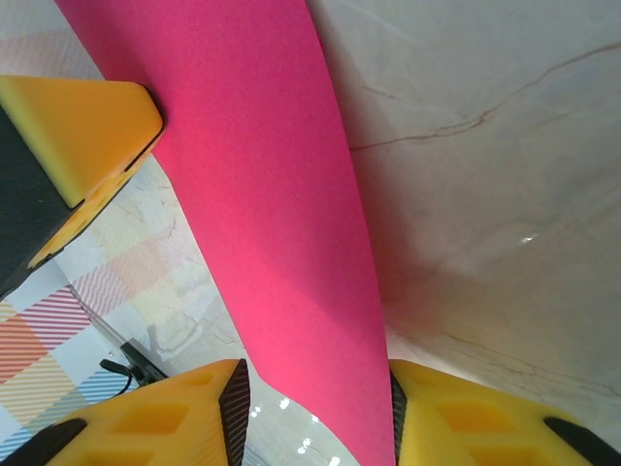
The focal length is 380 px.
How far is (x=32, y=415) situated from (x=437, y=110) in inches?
30.71

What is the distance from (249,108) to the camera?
90 mm

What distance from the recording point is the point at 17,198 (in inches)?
3.79

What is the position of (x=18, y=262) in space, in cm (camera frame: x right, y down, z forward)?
(-7.6, 0.8, 10.1)

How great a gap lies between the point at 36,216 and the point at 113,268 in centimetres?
22.2

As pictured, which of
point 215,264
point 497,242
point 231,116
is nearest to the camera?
point 497,242

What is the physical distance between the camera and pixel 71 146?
0.324 feet

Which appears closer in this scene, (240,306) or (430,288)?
(430,288)

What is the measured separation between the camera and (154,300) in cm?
26.4

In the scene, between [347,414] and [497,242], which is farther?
[347,414]

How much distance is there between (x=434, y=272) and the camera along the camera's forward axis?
0.270 feet

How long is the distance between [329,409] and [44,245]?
0.360 feet

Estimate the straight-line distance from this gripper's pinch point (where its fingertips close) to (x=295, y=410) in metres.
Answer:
0.110

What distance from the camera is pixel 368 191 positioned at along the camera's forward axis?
0.272 feet

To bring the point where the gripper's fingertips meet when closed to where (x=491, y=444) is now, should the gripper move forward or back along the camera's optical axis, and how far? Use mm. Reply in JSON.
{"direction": "back", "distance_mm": 36}

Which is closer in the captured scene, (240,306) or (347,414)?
(347,414)

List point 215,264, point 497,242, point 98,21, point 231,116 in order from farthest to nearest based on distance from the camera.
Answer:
point 215,264 > point 98,21 > point 231,116 > point 497,242

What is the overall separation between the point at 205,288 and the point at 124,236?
8.1cm

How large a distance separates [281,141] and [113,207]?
0.165m

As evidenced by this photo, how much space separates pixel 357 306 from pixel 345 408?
5.3 centimetres

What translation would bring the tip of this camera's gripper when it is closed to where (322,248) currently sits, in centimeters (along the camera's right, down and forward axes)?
(0.3, -3.2, 0.4)

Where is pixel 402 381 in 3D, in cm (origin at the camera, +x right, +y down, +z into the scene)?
(1.9, 2.9, 7.6)

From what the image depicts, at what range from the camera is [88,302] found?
531 millimetres

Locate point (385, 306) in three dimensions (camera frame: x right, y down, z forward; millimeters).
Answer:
(21, 19, 99)

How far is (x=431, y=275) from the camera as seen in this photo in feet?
0.273

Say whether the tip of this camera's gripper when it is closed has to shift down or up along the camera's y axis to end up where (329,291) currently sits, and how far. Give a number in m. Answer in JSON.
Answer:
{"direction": "up", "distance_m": 0.020}

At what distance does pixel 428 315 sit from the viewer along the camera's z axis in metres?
0.090
